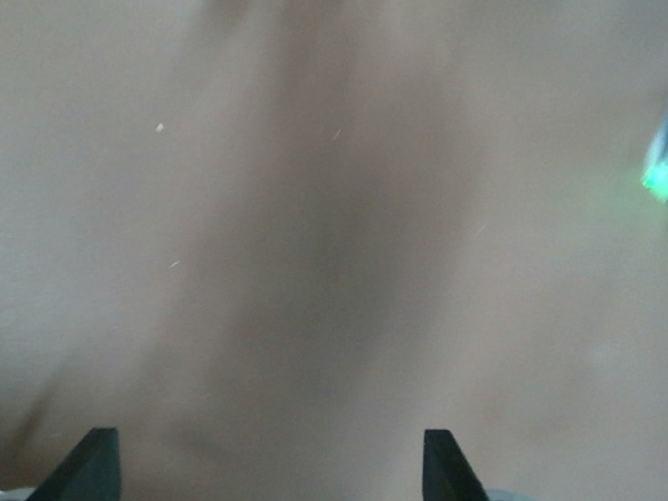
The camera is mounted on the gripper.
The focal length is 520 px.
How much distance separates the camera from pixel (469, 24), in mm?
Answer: 515
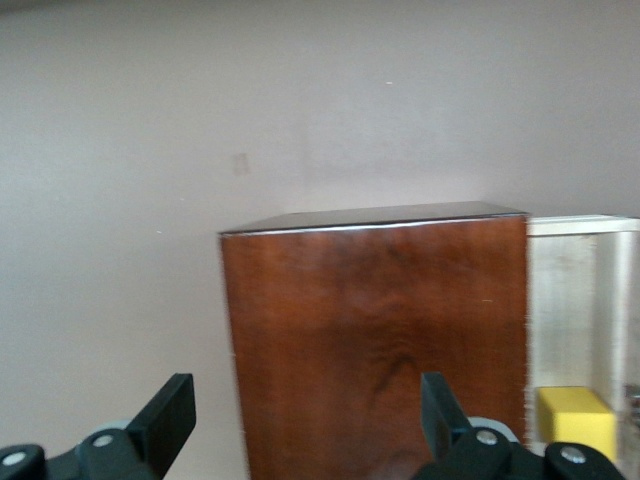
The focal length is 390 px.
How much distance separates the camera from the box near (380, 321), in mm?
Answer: 325
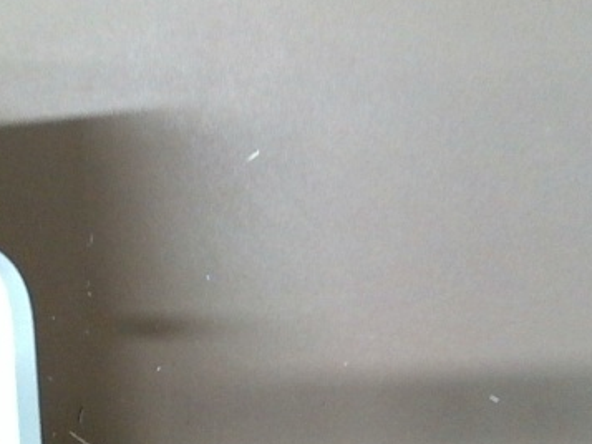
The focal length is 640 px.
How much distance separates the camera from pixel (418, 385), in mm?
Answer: 273
